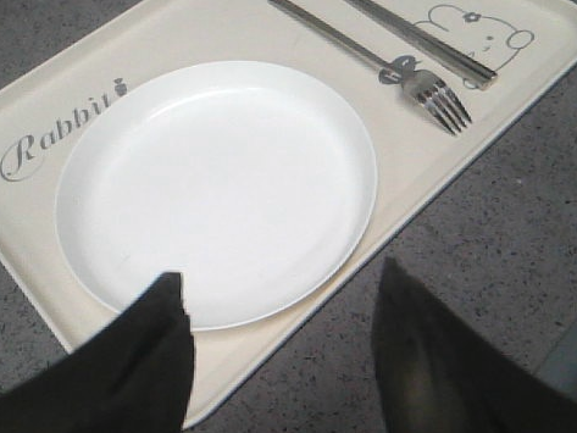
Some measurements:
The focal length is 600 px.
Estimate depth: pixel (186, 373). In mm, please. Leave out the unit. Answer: 113
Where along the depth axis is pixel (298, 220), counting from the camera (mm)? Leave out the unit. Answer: 341
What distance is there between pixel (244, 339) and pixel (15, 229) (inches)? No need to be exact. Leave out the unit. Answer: 6
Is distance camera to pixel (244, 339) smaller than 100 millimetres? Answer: No
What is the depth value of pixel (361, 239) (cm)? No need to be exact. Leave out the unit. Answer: 33
